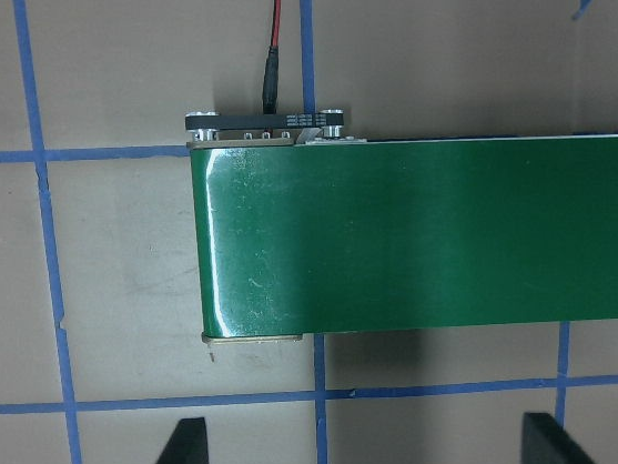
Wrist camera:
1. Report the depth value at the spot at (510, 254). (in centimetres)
That's 40.7cm.
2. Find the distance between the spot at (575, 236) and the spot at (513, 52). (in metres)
0.171m
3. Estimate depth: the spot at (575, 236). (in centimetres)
Maybe 40.7cm.
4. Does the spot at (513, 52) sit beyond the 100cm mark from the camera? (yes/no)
No
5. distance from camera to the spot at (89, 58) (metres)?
The camera is 0.444m from the spot at (89, 58).
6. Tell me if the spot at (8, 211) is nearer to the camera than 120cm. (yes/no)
Yes
